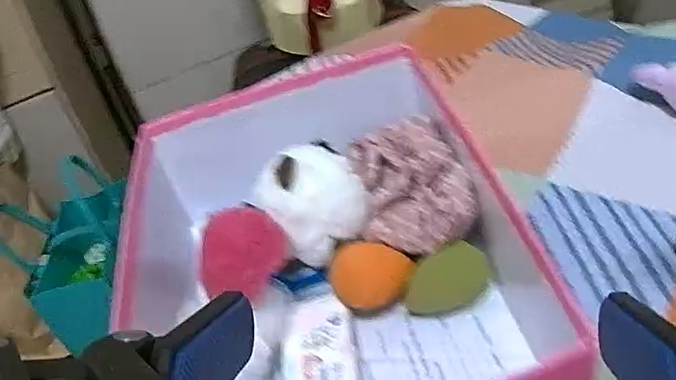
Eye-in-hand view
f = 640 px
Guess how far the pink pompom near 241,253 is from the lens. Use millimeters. Roughly 342 mm.
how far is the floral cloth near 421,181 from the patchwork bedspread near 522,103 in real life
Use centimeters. Roughly 17.5 cm.
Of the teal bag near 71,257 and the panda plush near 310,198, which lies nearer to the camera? The panda plush.
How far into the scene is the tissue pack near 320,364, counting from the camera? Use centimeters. Roughly 34.5 cm.
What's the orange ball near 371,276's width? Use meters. Roughly 0.048 m.
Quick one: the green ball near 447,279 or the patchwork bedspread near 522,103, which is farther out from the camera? The patchwork bedspread.
